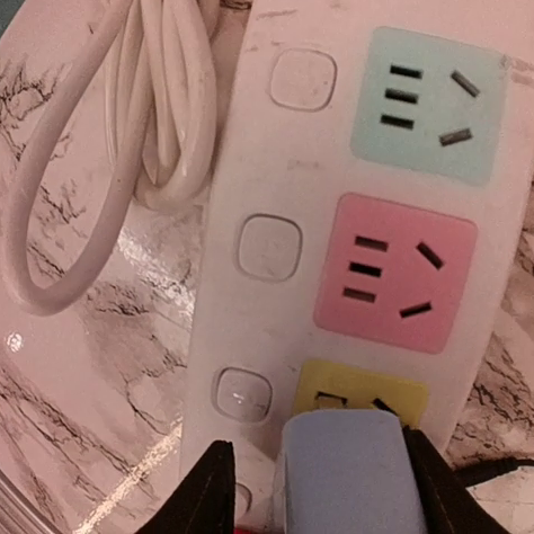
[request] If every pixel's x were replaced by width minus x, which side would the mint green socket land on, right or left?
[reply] left
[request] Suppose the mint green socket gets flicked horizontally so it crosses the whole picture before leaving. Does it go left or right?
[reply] left
